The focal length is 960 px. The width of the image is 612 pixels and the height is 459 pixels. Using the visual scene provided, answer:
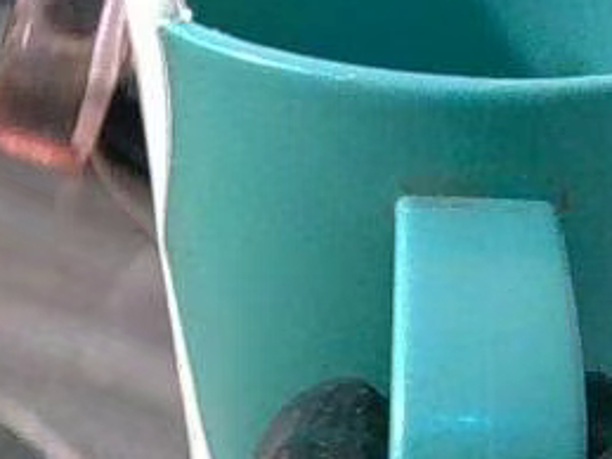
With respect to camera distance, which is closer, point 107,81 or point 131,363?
point 131,363

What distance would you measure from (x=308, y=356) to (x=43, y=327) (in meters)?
0.34

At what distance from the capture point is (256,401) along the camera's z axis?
0.12 meters

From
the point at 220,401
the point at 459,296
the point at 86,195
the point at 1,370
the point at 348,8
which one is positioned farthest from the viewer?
the point at 86,195

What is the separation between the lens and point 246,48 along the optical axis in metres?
0.10

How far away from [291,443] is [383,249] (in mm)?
27

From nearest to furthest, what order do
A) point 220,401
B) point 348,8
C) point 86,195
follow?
point 220,401, point 348,8, point 86,195

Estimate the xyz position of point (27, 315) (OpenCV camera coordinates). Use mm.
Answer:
(-127, 40, 439)

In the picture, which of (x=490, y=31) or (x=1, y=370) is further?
(x=1, y=370)

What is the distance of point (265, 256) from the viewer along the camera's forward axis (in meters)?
0.11

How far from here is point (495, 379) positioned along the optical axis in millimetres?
72

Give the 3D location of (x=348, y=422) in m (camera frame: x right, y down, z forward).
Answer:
(0.003, 0.016, 0.077)

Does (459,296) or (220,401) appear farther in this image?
(220,401)

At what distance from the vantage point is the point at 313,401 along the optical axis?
0.08 metres

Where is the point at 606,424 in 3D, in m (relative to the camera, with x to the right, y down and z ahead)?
(0.025, 0.016, 0.076)

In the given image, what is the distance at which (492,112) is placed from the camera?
87mm

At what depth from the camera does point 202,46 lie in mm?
102

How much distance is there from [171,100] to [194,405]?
0.05 m

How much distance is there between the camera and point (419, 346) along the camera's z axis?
75 millimetres

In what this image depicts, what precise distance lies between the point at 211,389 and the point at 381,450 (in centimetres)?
5.8

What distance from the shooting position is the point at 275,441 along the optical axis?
0.08m

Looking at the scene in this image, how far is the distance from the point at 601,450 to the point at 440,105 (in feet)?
0.11
